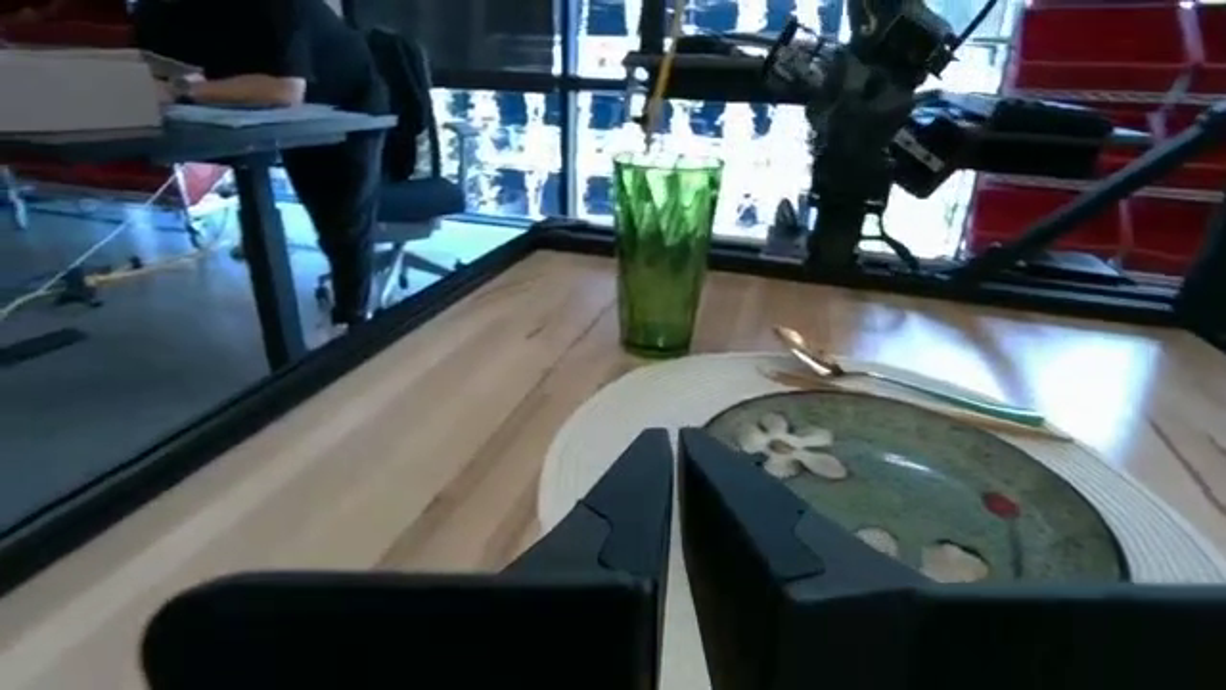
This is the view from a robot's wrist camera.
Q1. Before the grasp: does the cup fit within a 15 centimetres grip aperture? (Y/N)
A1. Y

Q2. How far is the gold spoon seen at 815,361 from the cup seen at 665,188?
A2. 18.0 centimetres

